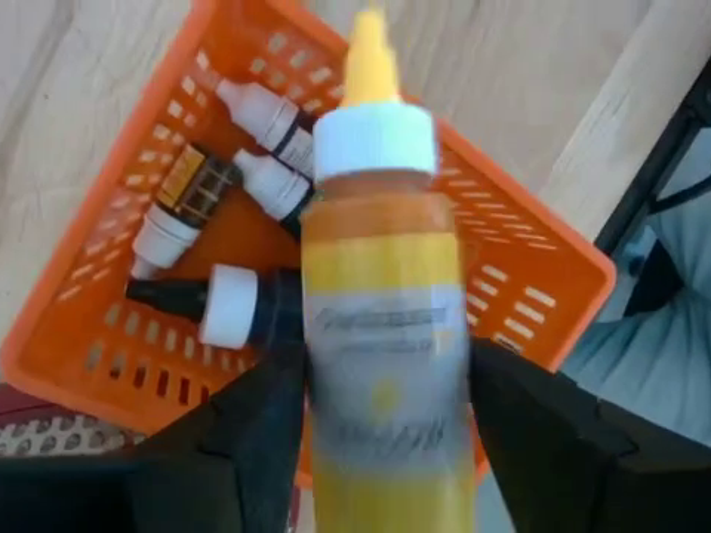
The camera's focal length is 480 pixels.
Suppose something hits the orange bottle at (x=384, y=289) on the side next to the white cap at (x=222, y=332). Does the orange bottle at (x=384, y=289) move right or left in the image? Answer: right
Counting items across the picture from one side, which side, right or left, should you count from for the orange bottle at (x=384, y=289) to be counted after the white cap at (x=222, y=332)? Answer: left
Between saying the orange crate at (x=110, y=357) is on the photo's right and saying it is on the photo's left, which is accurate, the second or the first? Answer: the second
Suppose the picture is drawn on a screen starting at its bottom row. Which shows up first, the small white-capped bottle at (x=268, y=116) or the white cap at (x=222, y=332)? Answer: the white cap
